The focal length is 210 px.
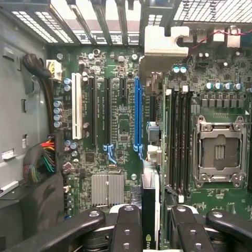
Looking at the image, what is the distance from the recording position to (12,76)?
211 millimetres

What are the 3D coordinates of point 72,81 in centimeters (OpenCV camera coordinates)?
(-6.9, -5.7, 27.3)

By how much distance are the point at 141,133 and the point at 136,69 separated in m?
0.088

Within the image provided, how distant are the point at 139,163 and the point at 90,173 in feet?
0.228

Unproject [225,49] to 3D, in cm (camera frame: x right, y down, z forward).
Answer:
(13.7, -10.5, 27.2)

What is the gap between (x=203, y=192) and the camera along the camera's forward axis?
11.32 inches

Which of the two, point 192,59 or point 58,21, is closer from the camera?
point 58,21

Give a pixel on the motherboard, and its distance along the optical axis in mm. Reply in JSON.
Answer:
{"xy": [226, 69], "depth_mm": 276}

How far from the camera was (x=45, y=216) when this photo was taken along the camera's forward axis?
8.62 inches

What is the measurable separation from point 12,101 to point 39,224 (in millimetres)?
123

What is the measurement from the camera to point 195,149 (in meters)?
0.276

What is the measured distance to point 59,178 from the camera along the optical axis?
26.3 centimetres

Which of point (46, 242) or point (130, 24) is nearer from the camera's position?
point (46, 242)

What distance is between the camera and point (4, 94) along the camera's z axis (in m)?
0.198

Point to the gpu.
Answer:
[150, 196]

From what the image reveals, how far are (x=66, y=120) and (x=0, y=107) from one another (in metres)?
0.101

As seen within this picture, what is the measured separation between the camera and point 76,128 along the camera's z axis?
0.909 ft

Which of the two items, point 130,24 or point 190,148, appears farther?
point 190,148

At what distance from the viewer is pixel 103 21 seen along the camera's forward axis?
20.7 cm
